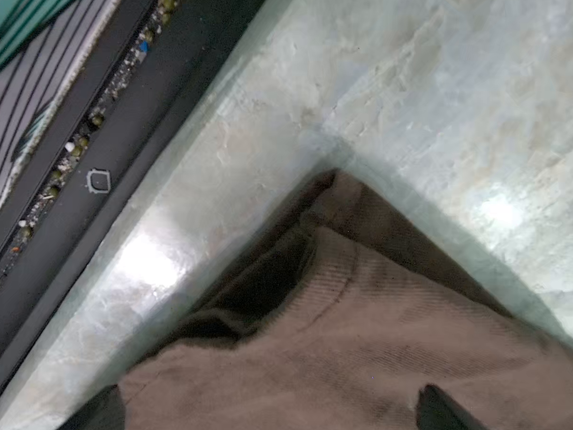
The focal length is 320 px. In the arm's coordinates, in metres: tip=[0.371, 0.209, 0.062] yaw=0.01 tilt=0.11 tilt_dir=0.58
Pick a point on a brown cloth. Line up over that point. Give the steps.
Brown cloth: pixel (272, 401)
Where the gripper would land: (255, 286)
Offset right in the image ≈ 0.006 m
Offset up in the image ≈ -0.059 m
Image right, in the arm's axes = (cos(yaw), sin(yaw)) = (cos(0.01), sin(0.01)) = (1.000, 0.010)
Image up, in the arm's axes = (-sin(yaw), cos(yaw)) = (-0.010, 1.000)
Move = offset right · image right + offset up · image up = 0.006 · (1.000, 0.010) + (-0.059) · (-0.010, 1.000) = (0.007, -0.059) m
New position = tip + move = (0.371, 0.209) + (0.007, -0.059) = (0.378, 0.150) m
Distance to move = √(0.007² + (-0.059)²) = 0.059 m
Lined up to begin with (within 0.02 m)? 0.059 ≥ 0.02, so no
